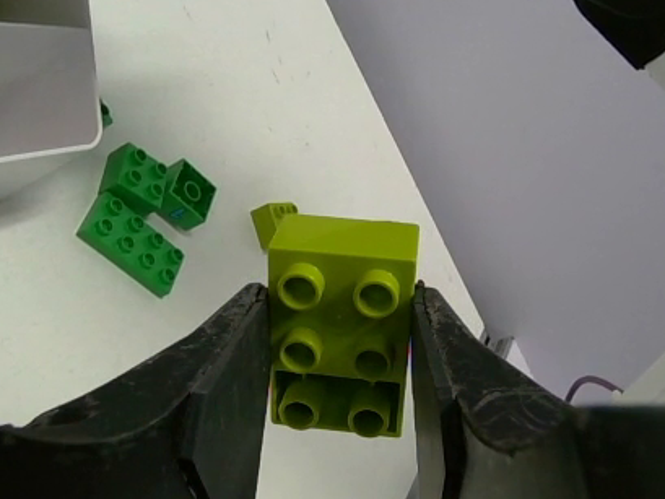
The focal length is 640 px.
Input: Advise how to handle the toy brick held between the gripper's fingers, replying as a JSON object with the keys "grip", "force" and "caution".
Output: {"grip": "hold it by two opposite sides, keeping the fingers clear of the studs", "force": "firm but moderate, as it looks like rigid plastic", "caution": "keep the grip steady so it doesn't twist or slip, and lower it before letting go"}
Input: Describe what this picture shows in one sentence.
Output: A dark two-fingered gripper holds a lime green toy building brick above a white surface, where several green bricks lie near a white container.
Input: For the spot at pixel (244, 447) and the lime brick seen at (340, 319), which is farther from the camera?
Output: Farther: the lime brick seen at (340, 319)
